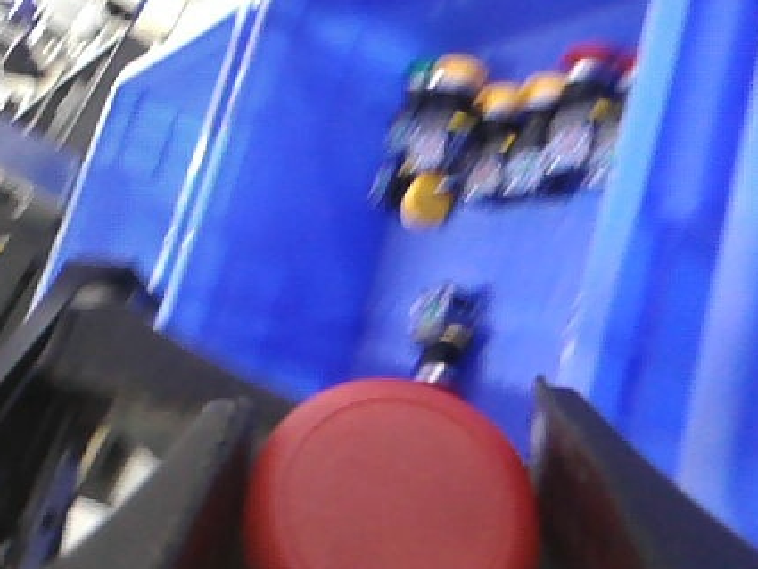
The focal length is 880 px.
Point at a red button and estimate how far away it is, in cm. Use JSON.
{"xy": [395, 544], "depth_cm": 10.2}
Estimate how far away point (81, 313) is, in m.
0.199
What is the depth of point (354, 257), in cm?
70.9
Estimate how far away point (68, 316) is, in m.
0.197
